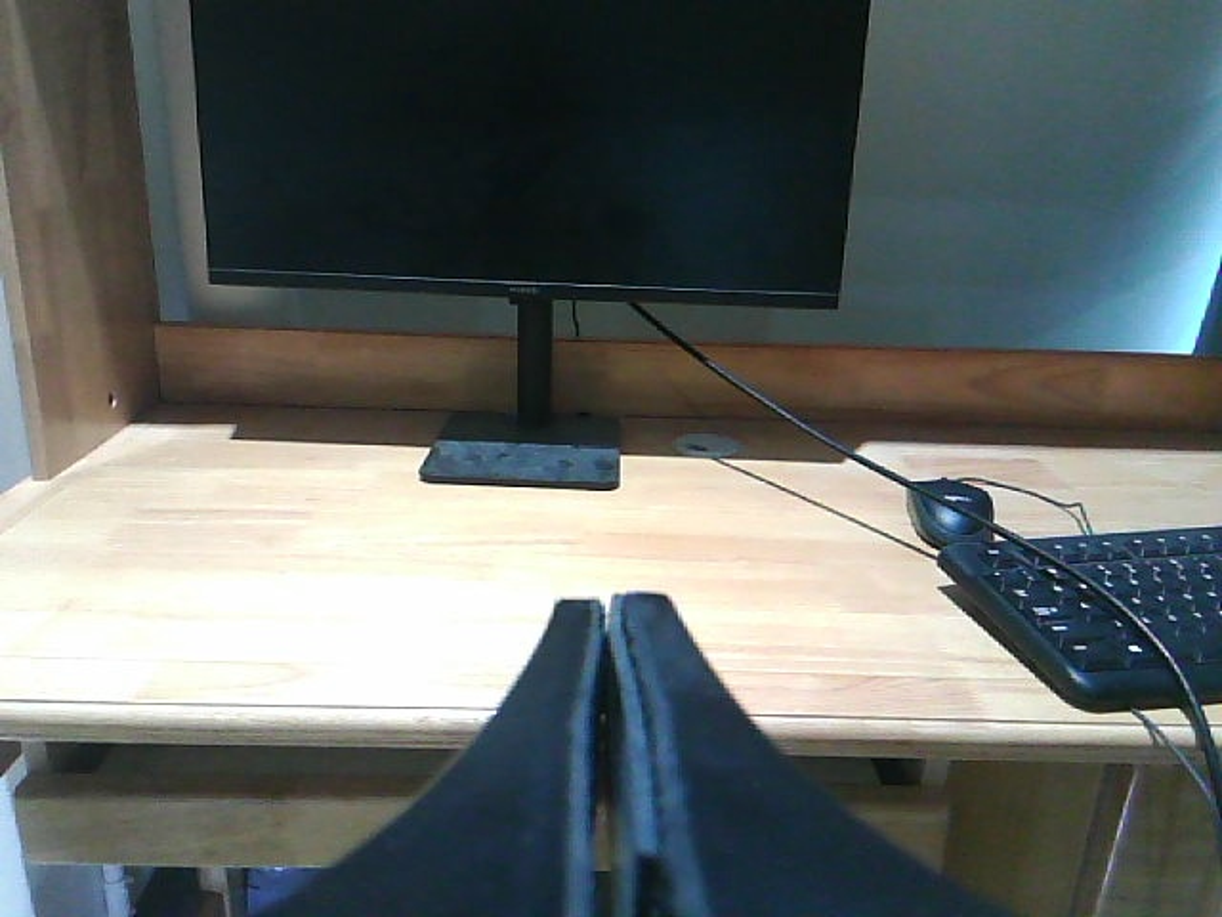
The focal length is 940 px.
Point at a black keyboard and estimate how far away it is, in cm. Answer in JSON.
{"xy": [1108, 612], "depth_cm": 60.0}
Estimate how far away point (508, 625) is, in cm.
61.4
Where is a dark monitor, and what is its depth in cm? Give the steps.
Location: (526, 144)
Edge pixels: (207, 243), (844, 243)
Apparent size = 844 − 207 = 637 px
Physical size ≈ 55.0 cm
Distance from the camera = focal length × physical size ÷ apparent size = 940 × 55.0 ÷ 637 = 81.2 cm
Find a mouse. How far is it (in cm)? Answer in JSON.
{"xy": [948, 516], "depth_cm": 75.5}
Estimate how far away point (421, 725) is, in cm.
52.4
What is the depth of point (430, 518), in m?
0.758
